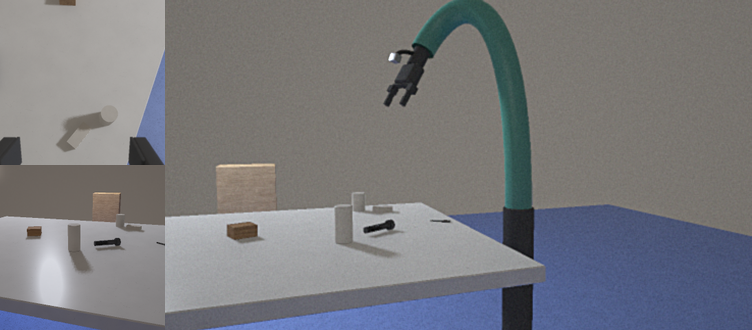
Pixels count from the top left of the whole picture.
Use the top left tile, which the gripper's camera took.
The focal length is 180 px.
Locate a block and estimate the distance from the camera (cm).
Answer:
(79, 135), 40.3 cm

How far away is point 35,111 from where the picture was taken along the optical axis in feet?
1.441

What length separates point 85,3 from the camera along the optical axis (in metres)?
0.569

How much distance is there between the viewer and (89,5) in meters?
0.567

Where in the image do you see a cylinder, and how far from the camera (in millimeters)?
(108, 115), 384 millimeters

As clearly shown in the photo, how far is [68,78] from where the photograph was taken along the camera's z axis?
18.67 inches

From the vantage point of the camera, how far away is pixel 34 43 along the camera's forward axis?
51.2 centimetres

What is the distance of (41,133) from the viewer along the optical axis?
1.378 ft

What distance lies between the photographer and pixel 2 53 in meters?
0.497

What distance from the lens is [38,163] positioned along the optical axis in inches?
15.54
